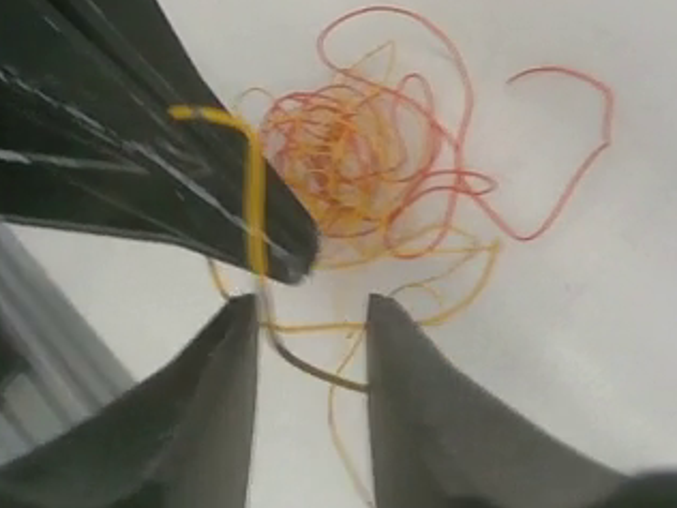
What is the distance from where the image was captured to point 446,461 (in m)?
0.079

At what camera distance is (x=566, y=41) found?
0.518 metres

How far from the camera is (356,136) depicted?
0.542m

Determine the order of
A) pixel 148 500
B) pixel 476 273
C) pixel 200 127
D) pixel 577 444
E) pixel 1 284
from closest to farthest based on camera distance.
pixel 148 500
pixel 200 127
pixel 577 444
pixel 476 273
pixel 1 284

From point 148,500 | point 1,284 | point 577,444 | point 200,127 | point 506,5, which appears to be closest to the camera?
point 148,500

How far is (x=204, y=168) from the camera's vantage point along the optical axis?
16.2 centimetres

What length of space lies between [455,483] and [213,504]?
0.032 metres

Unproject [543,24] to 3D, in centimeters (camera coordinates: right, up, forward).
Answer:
(12.9, 14.6, 52.5)

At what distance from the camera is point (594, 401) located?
464mm

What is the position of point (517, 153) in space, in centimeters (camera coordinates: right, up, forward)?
(10.9, 6.3, 51.0)

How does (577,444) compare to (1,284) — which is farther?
(1,284)

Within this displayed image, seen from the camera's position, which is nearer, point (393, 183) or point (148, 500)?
point (148, 500)

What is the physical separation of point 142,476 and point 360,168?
47.0cm

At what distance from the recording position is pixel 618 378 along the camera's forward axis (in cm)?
46.4

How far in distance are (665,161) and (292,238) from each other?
37.4 centimetres

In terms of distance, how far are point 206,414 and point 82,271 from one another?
520 millimetres

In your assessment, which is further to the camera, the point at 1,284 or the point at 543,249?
the point at 1,284

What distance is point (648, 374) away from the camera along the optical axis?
46.0 centimetres

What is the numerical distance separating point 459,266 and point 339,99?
0.460ft

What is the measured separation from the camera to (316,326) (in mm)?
521

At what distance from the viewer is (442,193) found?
51.7 cm

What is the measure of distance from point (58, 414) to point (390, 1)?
0.358 meters

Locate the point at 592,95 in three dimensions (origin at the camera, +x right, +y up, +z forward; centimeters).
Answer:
(15.3, 9.7, 50.5)
